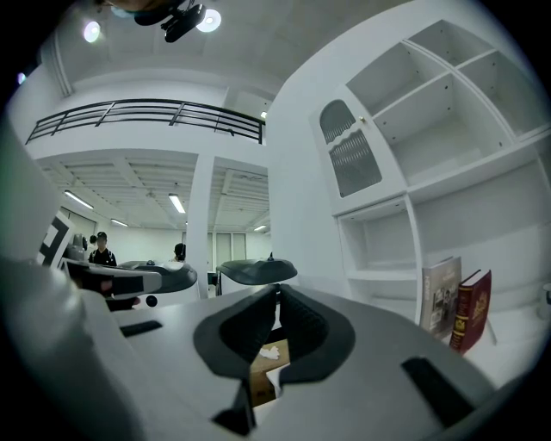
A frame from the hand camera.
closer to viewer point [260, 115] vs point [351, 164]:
Point [351, 164]
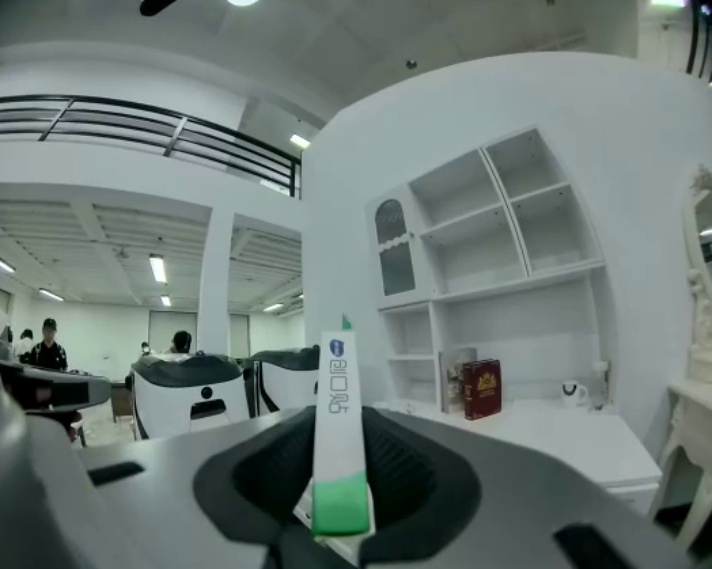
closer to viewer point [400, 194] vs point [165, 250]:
Point [400, 194]
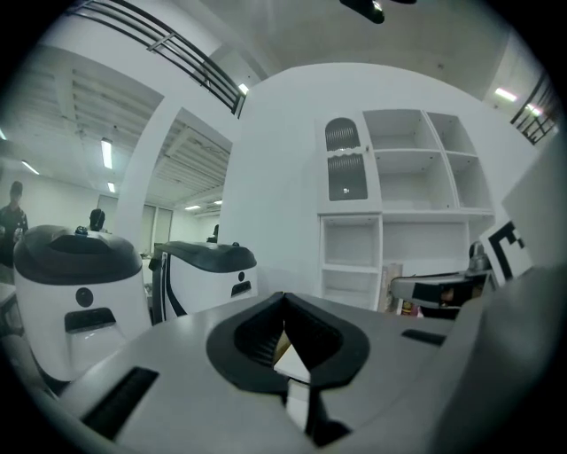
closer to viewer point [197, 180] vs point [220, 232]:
Point [220, 232]
